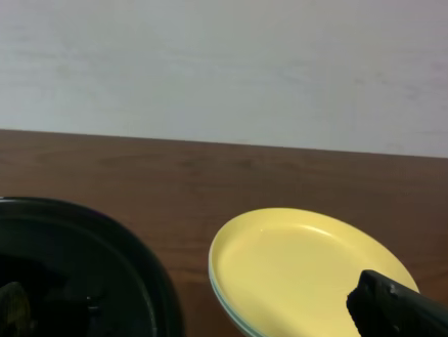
Query: How should I move, left or right, to get my gripper in line with the yellow plate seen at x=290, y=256?
Result: I'm going with right.
Query: What is the projected distance from the fingertips to the yellow plate along the approach direction? Report lengths in cm.
Result: Approx. 21.5 cm.
